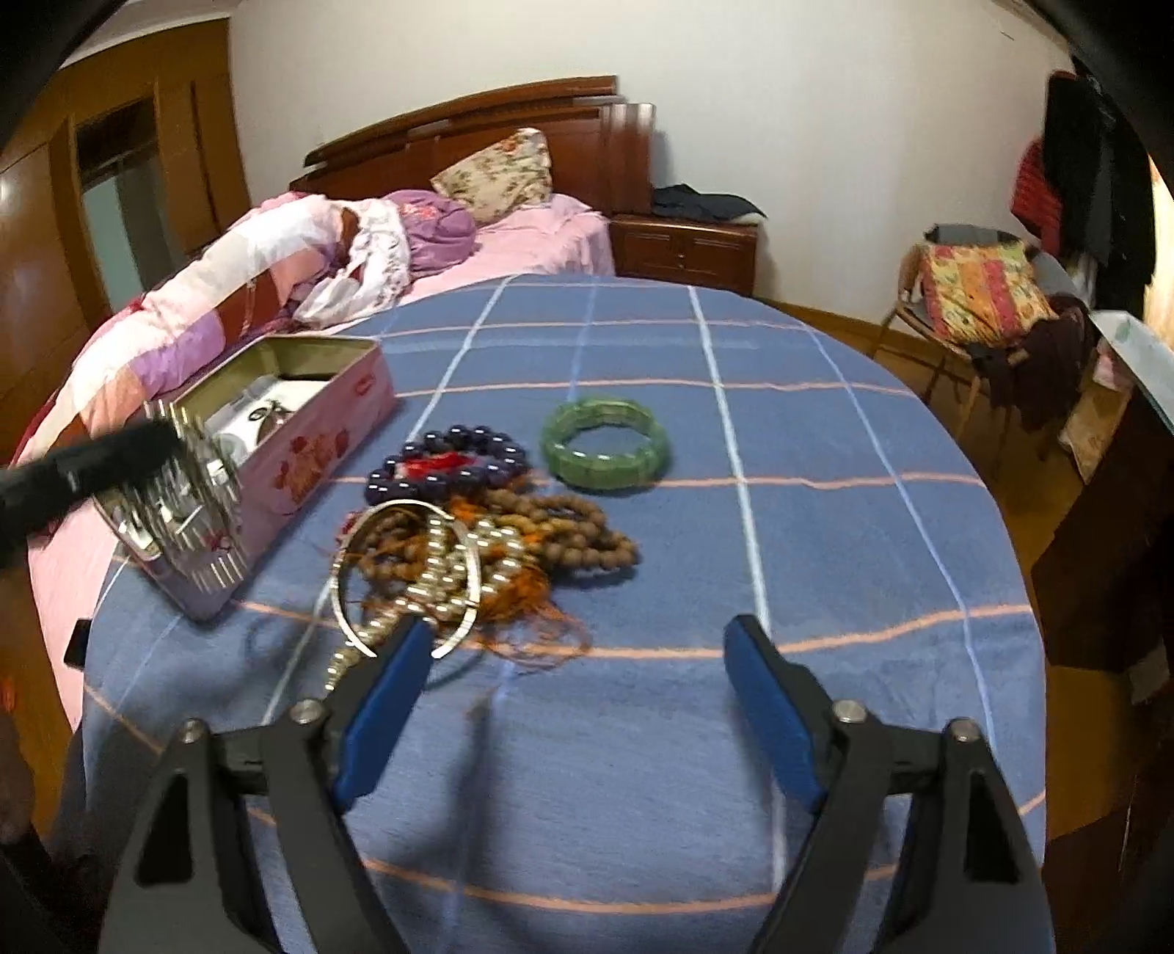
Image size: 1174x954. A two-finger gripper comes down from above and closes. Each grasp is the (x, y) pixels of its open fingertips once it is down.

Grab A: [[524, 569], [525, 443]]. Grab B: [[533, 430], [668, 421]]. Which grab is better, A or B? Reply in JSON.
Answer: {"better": "B", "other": "misses"}

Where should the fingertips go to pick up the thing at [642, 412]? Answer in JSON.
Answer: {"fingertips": [[531, 439], [681, 444]]}

